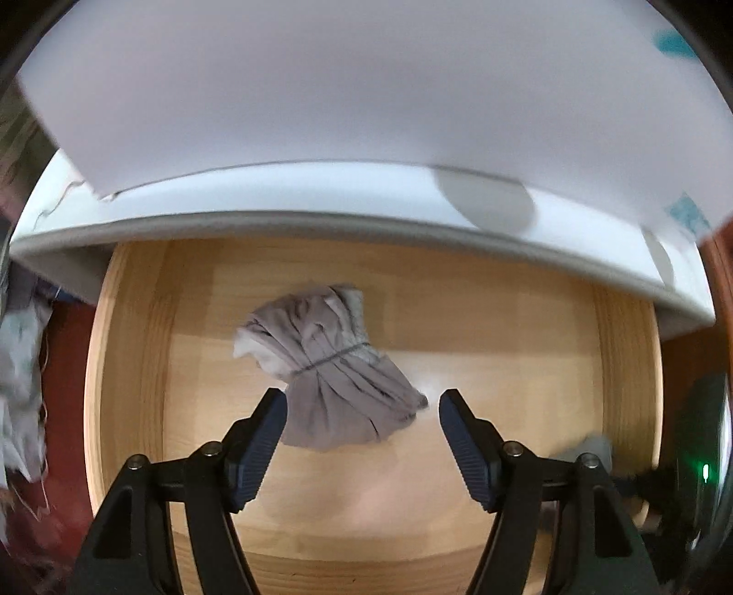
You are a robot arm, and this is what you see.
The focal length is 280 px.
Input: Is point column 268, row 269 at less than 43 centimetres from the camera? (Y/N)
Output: Y
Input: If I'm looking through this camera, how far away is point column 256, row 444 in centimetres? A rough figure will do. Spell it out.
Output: eight centimetres
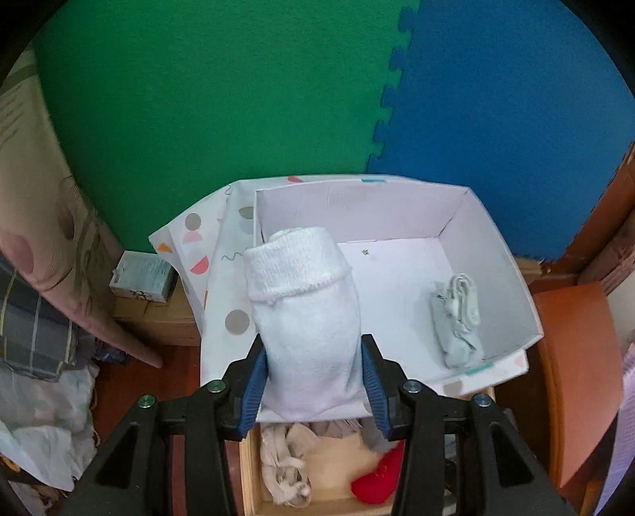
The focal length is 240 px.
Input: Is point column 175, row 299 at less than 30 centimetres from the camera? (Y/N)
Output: N
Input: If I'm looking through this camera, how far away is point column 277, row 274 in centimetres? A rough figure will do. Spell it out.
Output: ten centimetres
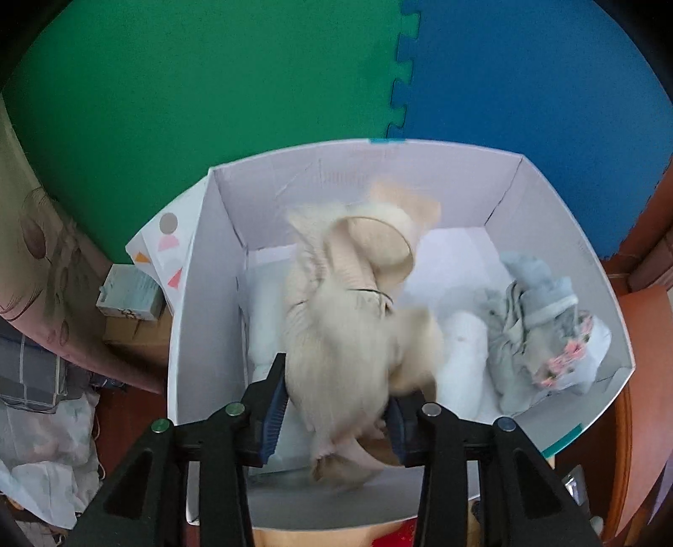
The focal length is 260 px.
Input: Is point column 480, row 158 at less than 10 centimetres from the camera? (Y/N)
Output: N
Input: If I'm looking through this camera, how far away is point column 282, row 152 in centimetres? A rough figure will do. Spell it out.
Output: eighteen centimetres
